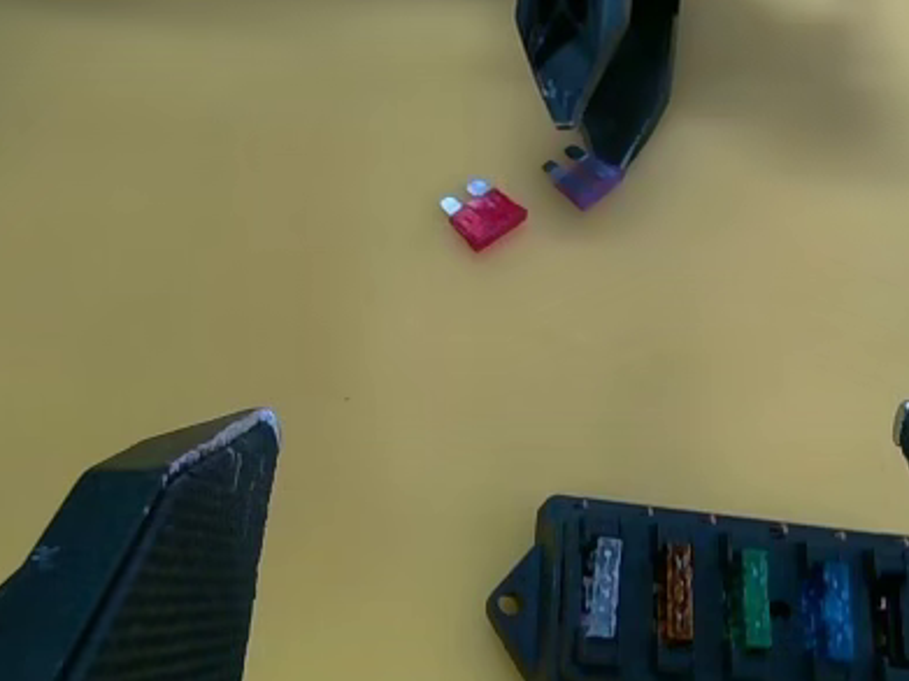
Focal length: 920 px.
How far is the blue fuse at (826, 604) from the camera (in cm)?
18.8
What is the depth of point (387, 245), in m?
0.244
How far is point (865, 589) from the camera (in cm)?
19.5
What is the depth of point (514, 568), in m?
0.213
